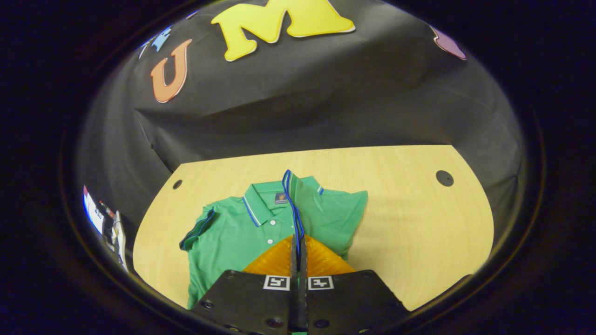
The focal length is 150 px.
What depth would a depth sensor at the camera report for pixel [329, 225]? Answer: 227 millimeters.
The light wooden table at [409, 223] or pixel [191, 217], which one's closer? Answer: The light wooden table at [409, 223].
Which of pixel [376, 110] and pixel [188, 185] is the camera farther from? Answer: Pixel [188, 185].
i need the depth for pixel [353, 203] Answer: 250 millimeters.
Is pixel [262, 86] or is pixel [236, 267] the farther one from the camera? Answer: Pixel [262, 86].
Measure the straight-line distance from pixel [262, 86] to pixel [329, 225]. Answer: 388 millimeters.
